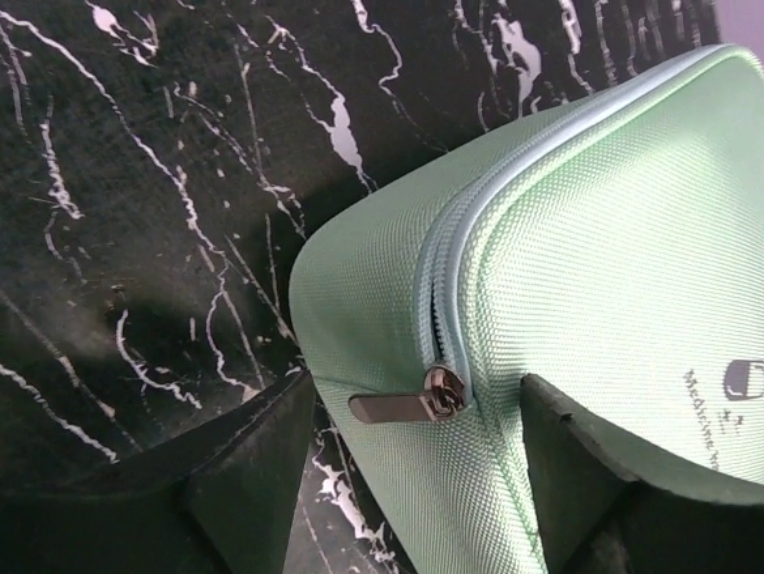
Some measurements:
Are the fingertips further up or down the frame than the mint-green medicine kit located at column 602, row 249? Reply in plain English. In the frame, the fingertips appear further down.
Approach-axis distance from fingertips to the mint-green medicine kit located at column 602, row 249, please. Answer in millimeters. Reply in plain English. Depth-wise, along the approach, the mint-green medicine kit lies in front of the fingers by 37 millimeters.
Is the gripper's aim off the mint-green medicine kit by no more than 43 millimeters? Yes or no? no
